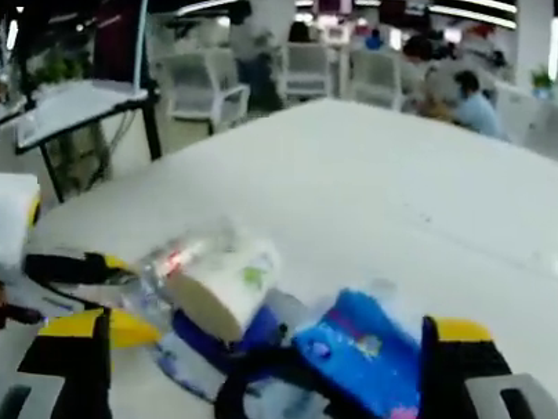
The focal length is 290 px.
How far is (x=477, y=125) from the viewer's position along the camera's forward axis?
184.5 centimetres

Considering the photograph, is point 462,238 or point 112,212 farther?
point 112,212

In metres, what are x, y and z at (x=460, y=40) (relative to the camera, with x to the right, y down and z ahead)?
(3.441, -3.010, 3.995)

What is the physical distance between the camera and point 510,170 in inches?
21.07

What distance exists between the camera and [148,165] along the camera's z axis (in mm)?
556

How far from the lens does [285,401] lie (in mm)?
187

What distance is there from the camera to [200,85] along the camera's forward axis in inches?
74.27

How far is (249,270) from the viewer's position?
9.14 inches

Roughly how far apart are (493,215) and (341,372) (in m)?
0.395

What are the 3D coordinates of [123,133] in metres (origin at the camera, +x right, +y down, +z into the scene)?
(-1.033, -0.497, 1.714)

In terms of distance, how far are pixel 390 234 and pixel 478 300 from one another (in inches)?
5.96

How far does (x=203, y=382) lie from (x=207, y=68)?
195.6 cm

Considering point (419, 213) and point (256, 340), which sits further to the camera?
point (419, 213)

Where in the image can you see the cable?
(282, 412)

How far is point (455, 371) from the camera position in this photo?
0.066m

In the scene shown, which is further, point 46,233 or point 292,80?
point 292,80

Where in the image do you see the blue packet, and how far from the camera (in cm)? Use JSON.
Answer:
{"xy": [365, 353], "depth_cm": 19.8}

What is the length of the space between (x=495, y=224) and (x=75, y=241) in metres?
0.642

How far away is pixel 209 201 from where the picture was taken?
443 millimetres
